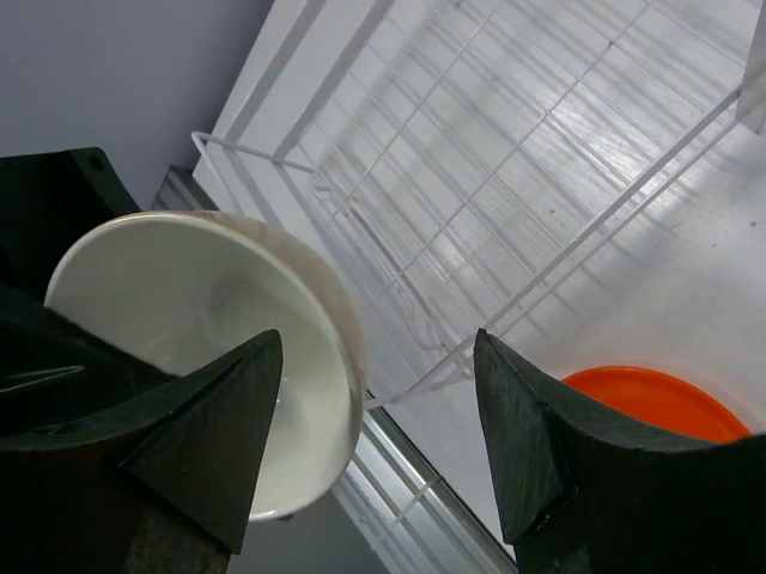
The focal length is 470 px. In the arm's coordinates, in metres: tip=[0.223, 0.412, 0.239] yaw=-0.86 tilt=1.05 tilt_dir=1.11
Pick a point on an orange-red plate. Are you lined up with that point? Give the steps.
Orange-red plate: pixel (648, 395)
Going straight down, the gripper lands at: (375, 342)
Error right in the image ~ 0.052 m
Error up in the image ~ -0.045 m
Image right, in the arm's axes = (cos(yaw), sin(yaw)) = (cos(-0.86), sin(-0.86)) = (0.652, -0.758)
Image up, in the arm's axes = (-sin(yaw), cos(yaw)) = (0.758, 0.652)
Move = error right * image right + error up * image up = 0.052 * (0.652, -0.758) + (-0.045) * (0.758, 0.652) = (0.000, -0.069) m
Target = tip + move = (0.223, 0.412) + (0.000, -0.069) = (0.223, 0.343) m
Distance to move = sqrt(0.000**2 + (-0.069)**2) = 0.069 m
Lined up (within 0.02 m)? 0.069 >= 0.02, so no
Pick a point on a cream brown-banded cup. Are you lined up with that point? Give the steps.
Cream brown-banded cup: pixel (176, 287)
Going straight down, the gripper lands at: (375, 342)
Error right in the image ~ -0.083 m
Error up in the image ~ 0.019 m
Image right, in the arm's axes = (cos(yaw), sin(yaw)) = (cos(-0.86), sin(-0.86)) = (0.652, -0.758)
Image up, in the arm's axes = (-sin(yaw), cos(yaw)) = (0.758, 0.652)
Move = error right * image right + error up * image up = -0.083 * (0.652, -0.758) + 0.019 * (0.758, 0.652) = (-0.040, 0.075) m
Target = tip + move = (0.223, 0.412) + (-0.040, 0.075) = (0.183, 0.487) m
Distance to move = sqrt((-0.040)**2 + 0.075**2) = 0.085 m
Lined up (within 0.02 m)? 0.085 >= 0.02, so no
